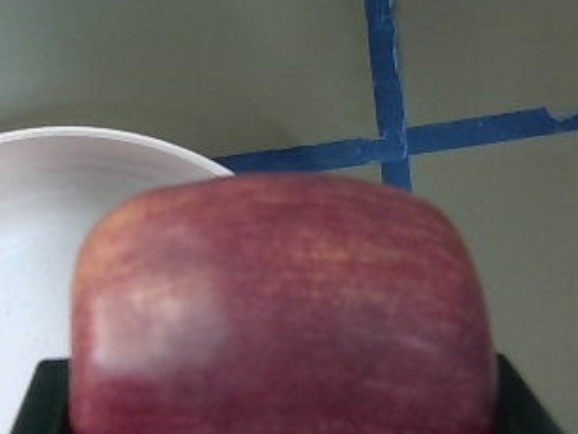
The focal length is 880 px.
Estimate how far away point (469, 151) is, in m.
0.31
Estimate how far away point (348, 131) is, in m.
0.31
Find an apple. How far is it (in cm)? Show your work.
Position in the image: (282, 357)
Opposite edges: (70, 396), (493, 405)
Size in the image = √((493 − 70)² + (405 − 396)²) = 423 px
Real size ≈ 6.4 cm
Depth = focal length × real size / size in the image = 880 × 6.4 / 423 = 13.3 cm
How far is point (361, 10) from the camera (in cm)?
29.8
